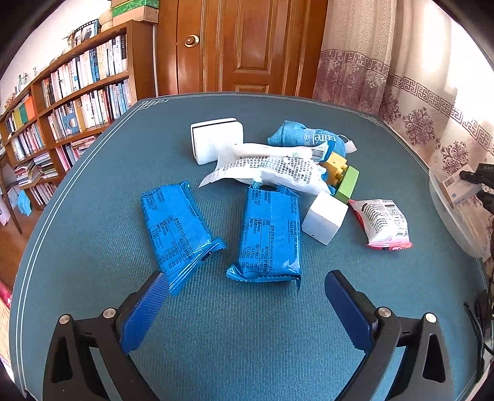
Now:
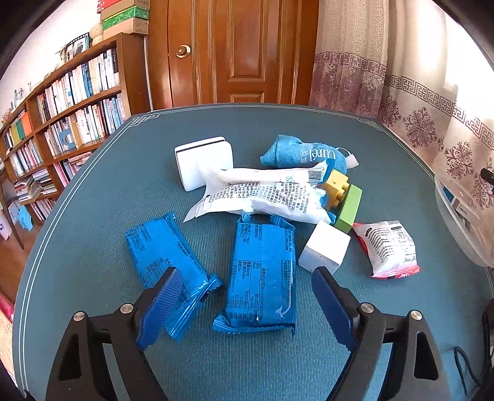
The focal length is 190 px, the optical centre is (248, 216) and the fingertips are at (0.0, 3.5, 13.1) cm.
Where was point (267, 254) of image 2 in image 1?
[276, 215]
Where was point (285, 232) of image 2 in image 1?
[291, 198]
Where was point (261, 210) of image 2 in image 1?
[270, 180]
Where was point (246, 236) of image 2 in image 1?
[256, 199]
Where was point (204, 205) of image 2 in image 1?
[219, 173]
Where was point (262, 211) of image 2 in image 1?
[270, 181]
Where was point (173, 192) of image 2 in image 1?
[185, 165]
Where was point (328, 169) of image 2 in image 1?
[329, 149]
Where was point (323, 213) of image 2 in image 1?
[324, 185]
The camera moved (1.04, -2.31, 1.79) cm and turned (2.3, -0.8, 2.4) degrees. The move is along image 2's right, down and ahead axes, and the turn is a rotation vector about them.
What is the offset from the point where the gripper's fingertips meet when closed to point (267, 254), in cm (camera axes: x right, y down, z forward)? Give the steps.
In image 1: (276, 215)
Lens distortion: small
Corrected for the turn = (276, 215) rotated by (-2.3, 0.8, -2.4) degrees = (279, 221)
Parallax in y = 221 - 254 = -33 px
Pixels from centre = 221 - 216 = 5 px
Depth = (focal length × move down - pixels from centre × move ahead) / parallax = (190 × (-2.31) - 5 × 1.79) / (-33) = (-438.9 - 8.95) / (-33) = -447.85 / (-33) = 13.6 cm
Right of the camera = (x - centre x) × depth / focal length = (267 - 248) × 13.6 / 190 = 1.4 cm
Down from the camera = (y - centre y) × depth / focal length = (254 - 216) × 13.6 / 190 = 2.7 cm
Offset = (right, down, depth) - fingertips = (1.4, 2.7, 13.6) - (0.0, 3.5, 13.1) = (1.4, -0.8, 0.5) cm
Between the fingers? maybe
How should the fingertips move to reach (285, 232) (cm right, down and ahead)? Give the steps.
In image 1: (291, 198)
Lens distortion: small
Corrected for the turn = (291, 198) rotated by (-2.3, 0.8, -2.4) degrees = (293, 204)
Parallax in y = 204 - 232 = -28 px
Pixels from centre = 204 - 216 = -12 px
Depth = (focal length × move down - pixels from centre × move ahead) / parallax = (190 × (-2.31) - (-12) × 1.79) / (-28) = (-438.9 - (-21.48)) / (-28) = -417.42 / (-28) = 14.9 cm
Right of the camera = (x - centre x) × depth / focal length = (285 - 248) × 14.9 / 190 = 2.9 cm
Down from the camera = (y - centre y) × depth / focal length = (232 - 216) × 14.9 / 190 = 1.3 cm
Offset = (right, down, depth) - fingertips = (2.9, 1.3, 14.9) - (0.0, 3.5, 13.1) = (2.9, -2.2, 1.8) cm
Between the fingers? no
